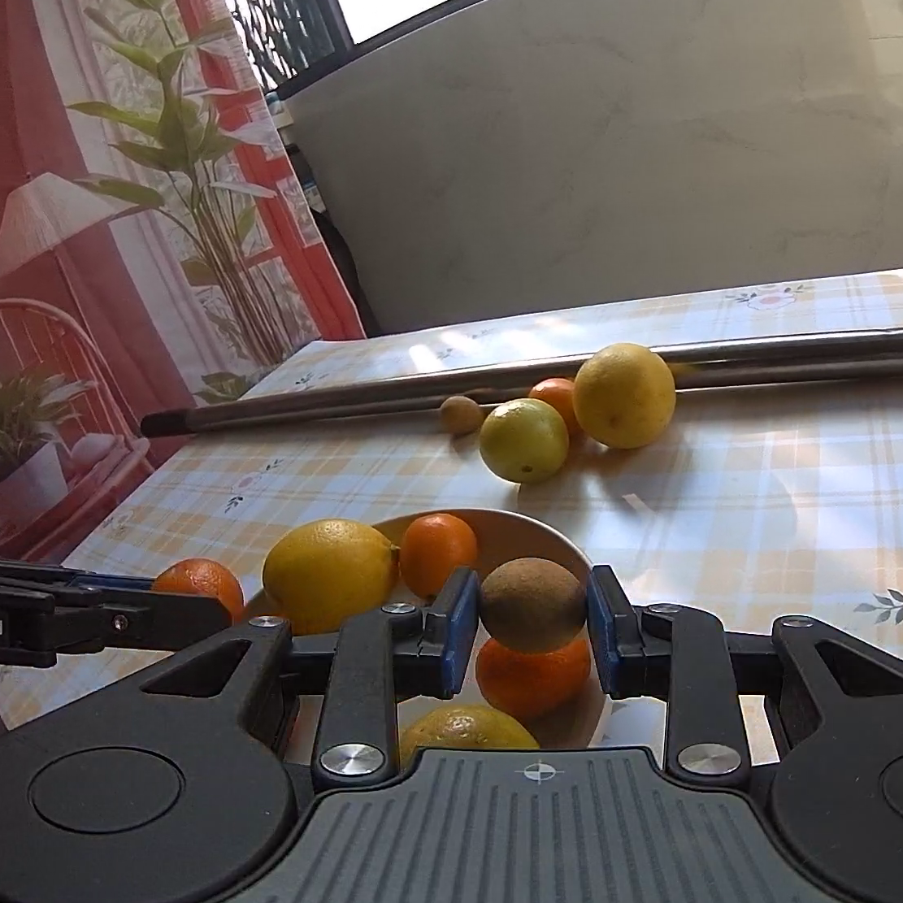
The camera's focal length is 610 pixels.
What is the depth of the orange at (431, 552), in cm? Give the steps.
Real span ≈ 3.8 cm
Opposite edges: (402, 577), (466, 523)
Apparent span = √((466 - 402)² + (577 - 523)²) = 84 px
Distance from the camera = focal length × real span / apparent span = 610 × 3.8 / 84 = 27.6 cm
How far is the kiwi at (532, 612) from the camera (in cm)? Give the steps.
Real span ≈ 2.2 cm
Opposite edges: (532, 557), (532, 652)
Apparent span = 652 - 557 = 95 px
Distance from the camera = focal length × real span / apparent span = 610 × 2.2 / 95 = 14.1 cm
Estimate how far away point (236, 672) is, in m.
0.072
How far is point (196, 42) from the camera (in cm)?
81.5
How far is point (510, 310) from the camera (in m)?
1.723
